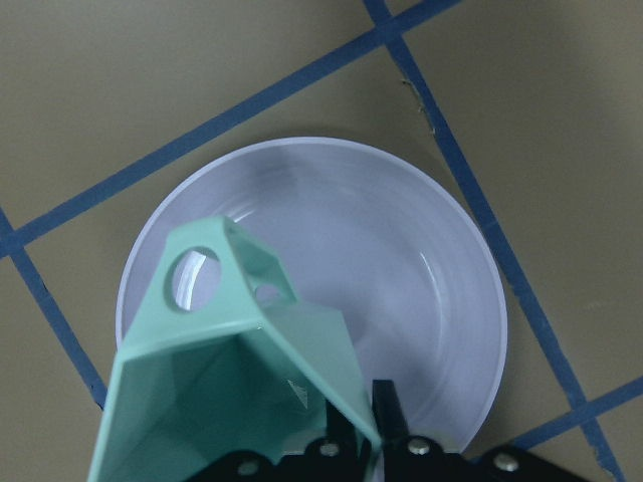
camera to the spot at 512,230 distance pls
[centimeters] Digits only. 25.5
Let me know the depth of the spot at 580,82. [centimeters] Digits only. 24.5
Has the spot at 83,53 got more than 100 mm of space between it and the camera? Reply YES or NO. YES
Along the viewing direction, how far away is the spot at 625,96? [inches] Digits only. 9.7
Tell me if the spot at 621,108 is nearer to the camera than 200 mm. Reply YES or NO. NO
